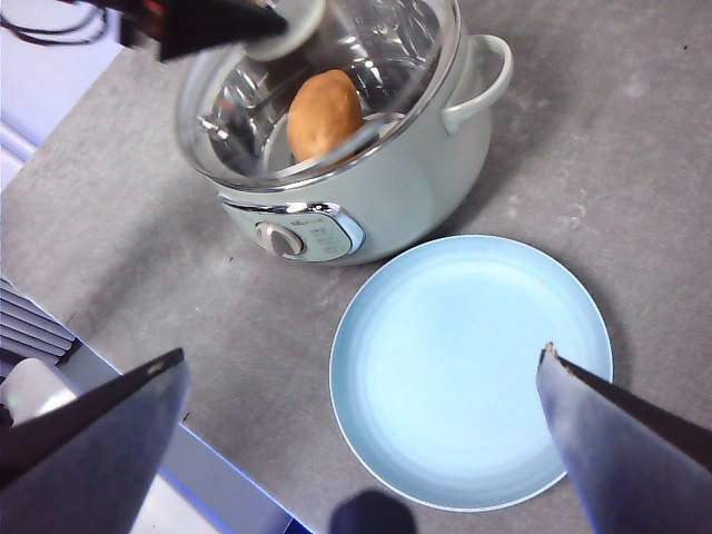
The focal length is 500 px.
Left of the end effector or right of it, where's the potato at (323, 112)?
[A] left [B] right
A
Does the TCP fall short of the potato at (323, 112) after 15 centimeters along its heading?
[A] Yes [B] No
A
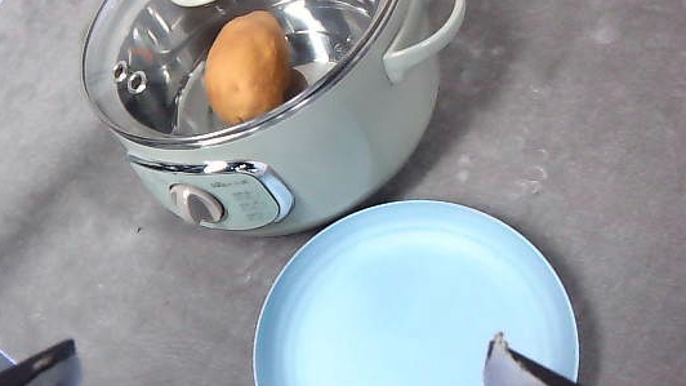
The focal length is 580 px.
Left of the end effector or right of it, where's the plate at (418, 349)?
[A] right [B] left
A
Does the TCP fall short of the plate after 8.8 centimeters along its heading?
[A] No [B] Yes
B
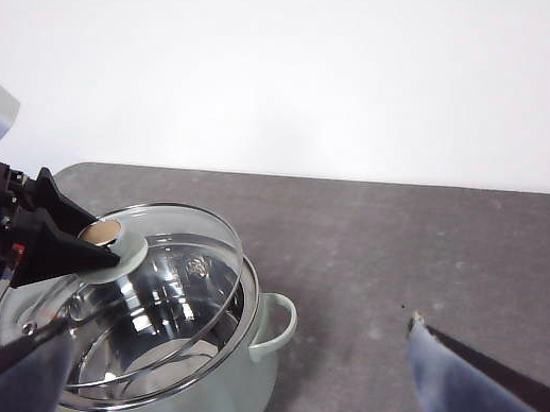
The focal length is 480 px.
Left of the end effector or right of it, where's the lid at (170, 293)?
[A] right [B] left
B
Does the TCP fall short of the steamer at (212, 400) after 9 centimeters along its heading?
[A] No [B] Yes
B
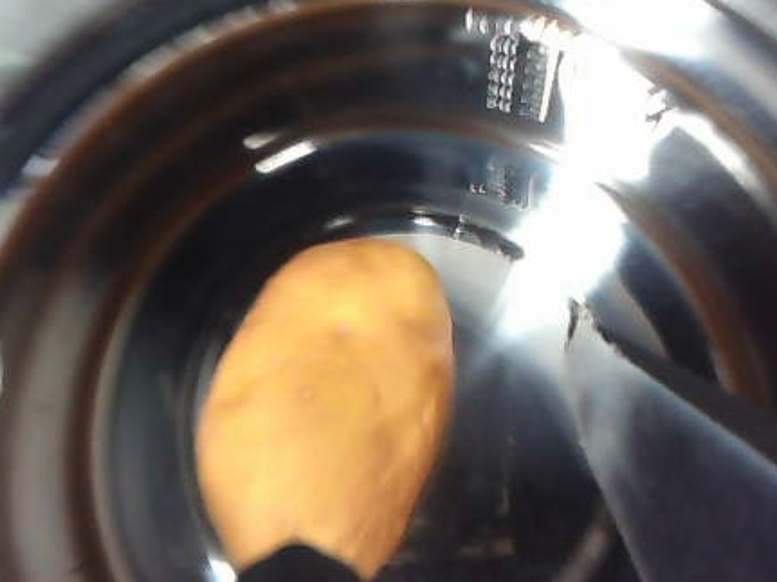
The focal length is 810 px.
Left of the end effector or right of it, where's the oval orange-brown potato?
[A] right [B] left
A
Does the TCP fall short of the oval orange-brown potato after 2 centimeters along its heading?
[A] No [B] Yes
B
